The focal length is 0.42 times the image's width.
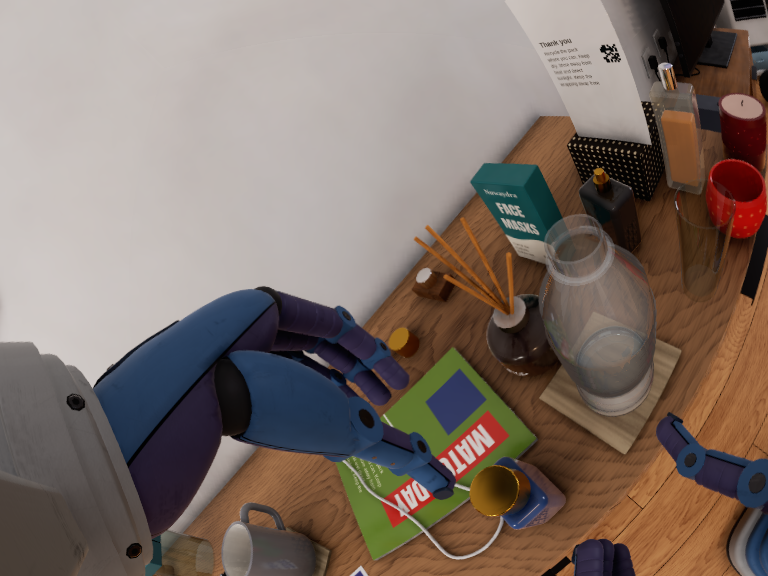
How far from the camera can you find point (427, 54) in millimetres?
387

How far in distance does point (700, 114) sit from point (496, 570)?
3.546 ft

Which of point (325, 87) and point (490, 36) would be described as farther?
point (490, 36)

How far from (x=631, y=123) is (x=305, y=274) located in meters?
0.441

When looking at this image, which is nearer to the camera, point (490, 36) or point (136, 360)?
point (136, 360)

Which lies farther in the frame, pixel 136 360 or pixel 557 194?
pixel 557 194

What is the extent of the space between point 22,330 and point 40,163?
9.88 inches

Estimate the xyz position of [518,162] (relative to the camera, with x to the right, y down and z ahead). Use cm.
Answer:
(22.0, -20.5, 47.3)

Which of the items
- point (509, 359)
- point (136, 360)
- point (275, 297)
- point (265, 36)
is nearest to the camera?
point (136, 360)

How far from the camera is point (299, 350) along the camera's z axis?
0.182m

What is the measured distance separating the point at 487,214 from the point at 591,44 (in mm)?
290

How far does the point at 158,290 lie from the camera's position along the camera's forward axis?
0.359 m

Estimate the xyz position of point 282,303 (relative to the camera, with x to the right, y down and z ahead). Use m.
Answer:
(-0.044, 0.007, 0.137)

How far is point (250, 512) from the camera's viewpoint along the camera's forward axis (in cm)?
42.3

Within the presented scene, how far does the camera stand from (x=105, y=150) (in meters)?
0.266

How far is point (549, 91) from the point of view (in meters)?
0.495

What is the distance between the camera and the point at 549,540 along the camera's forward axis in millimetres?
179

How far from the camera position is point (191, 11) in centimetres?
24.3

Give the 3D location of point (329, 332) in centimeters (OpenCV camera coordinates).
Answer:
(-2.9, 2.3, 16.8)

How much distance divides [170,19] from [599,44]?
46.6cm

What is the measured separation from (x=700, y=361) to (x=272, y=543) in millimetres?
454

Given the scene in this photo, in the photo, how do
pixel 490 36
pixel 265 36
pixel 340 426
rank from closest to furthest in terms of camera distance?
pixel 340 426, pixel 265 36, pixel 490 36

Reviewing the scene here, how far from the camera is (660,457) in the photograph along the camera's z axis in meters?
0.622
